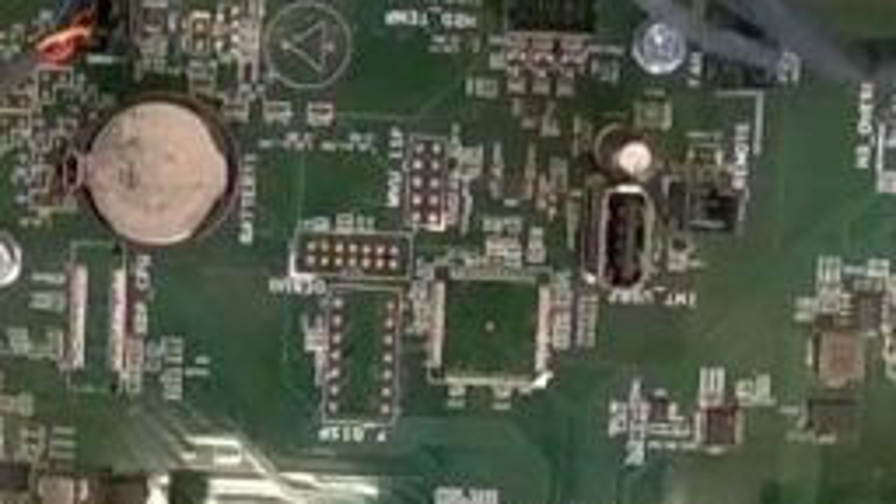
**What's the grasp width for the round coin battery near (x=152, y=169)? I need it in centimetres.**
2.2 centimetres

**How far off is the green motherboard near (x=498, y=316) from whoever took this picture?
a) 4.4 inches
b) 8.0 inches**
b) 8.0 inches

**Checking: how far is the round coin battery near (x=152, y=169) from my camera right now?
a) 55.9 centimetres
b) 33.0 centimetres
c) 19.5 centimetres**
c) 19.5 centimetres

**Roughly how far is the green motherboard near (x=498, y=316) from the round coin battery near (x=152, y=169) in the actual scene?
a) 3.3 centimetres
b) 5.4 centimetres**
b) 5.4 centimetres

